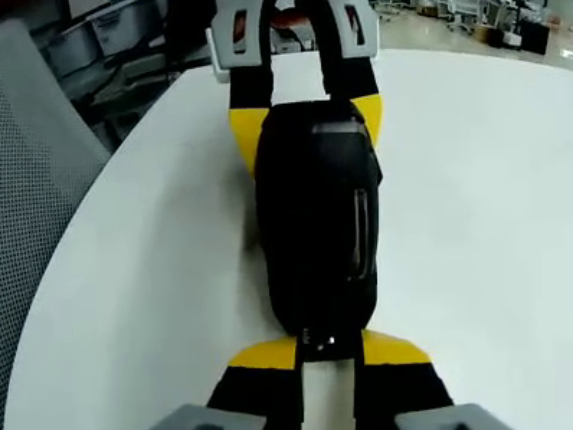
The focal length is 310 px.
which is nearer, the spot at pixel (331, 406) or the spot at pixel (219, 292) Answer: The spot at pixel (331, 406) is closer.
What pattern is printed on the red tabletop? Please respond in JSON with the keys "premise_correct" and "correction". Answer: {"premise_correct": false, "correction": "The tabletop is plain white, not red, and no printed pattern is visible on it."}
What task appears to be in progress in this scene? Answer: An item appears to be being handled with gripper fingers, although the purpose is not clear.
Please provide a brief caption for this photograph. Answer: A robotic or hand-held gripper works above a white table in a room with office chairs in the background.
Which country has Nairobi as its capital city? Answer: Kenya
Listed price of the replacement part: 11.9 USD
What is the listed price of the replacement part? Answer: The listed price of the replacement part is 11.9 USD.
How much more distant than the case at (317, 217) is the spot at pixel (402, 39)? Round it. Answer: The spot at pixel (402, 39) is farther by 295 cm.
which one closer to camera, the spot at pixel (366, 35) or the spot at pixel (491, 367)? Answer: Closer: the spot at pixel (491, 367)
